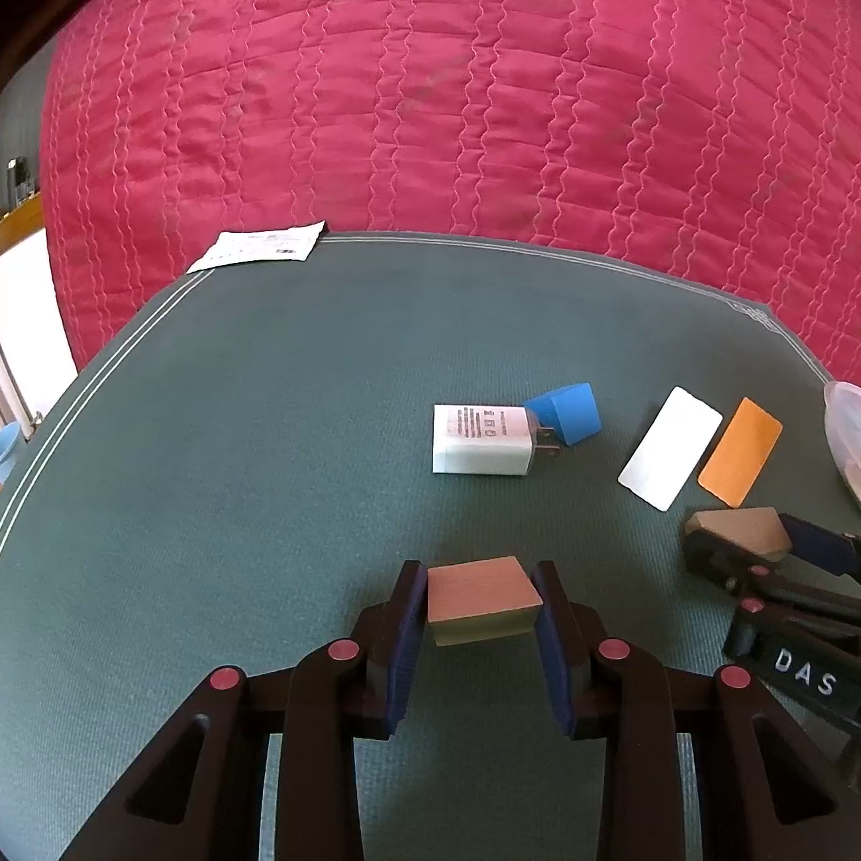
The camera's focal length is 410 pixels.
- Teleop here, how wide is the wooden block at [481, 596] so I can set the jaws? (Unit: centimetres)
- 2.9 cm.
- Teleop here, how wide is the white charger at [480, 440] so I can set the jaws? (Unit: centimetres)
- 3.1 cm.
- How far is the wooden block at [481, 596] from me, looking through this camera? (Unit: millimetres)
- 104 mm.
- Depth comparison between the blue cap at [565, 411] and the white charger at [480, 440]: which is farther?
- The blue cap.
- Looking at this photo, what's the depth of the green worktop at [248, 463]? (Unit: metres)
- 0.172 m.
